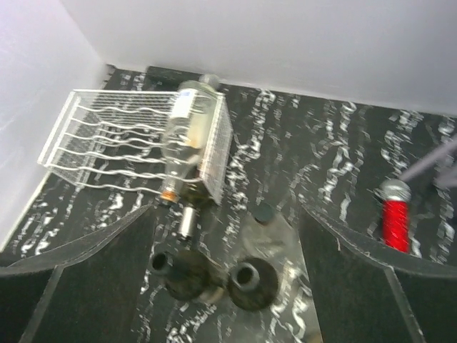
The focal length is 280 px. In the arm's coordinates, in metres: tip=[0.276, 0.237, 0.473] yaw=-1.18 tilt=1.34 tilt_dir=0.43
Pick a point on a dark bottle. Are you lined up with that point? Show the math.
Dark bottle: pixel (253, 284)
Going straight down, the gripper lands at: (254, 264)
Offset right in the picture ≈ -0.001 m
Offset up in the picture ≈ -0.019 m
Picture right, in the arm's axes = (cos(yaw), sin(yaw)) = (cos(-1.18), sin(-1.18)) = (0.381, -0.925)
Picture up, in the arm's axes = (-sin(yaw), cos(yaw)) = (0.925, 0.381)
Move = offset right · picture right + offset up · picture up = -0.001 · (0.381, -0.925) + (-0.019) · (0.925, 0.381) = (-0.018, -0.006) m
Target = tip + move = (0.276, 0.237) + (-0.018, -0.006) = (0.258, 0.231) m
Length of the move = √((-0.018)² + (-0.006)²) = 0.019 m
Lined up (within 0.02 m)? 0.019 < 0.02, so yes
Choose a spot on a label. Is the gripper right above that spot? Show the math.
Label: pixel (181, 107)
Going straight down, the gripper lands at: (254, 264)
Offset right in the picture ≈ -0.133 m
Offset up in the picture ≈ 0.307 m
Picture right, in the arm's axes = (cos(yaw), sin(yaw)) = (cos(-1.18), sin(-1.18)) = (0.381, -0.925)
Picture up, in the arm's axes = (-sin(yaw), cos(yaw)) = (0.925, 0.381)
Move = offset right · picture right + offset up · picture up = -0.133 · (0.381, -0.925) + 0.307 · (0.925, 0.381) = (0.233, 0.240) m
Target = tip + move = (0.276, 0.237) + (0.233, 0.240) = (0.509, 0.477) m
Length of the move = √(0.233² + 0.240²) = 0.334 m
Lined up (within 0.02 m)? 0.334 ≥ 0.02, so no
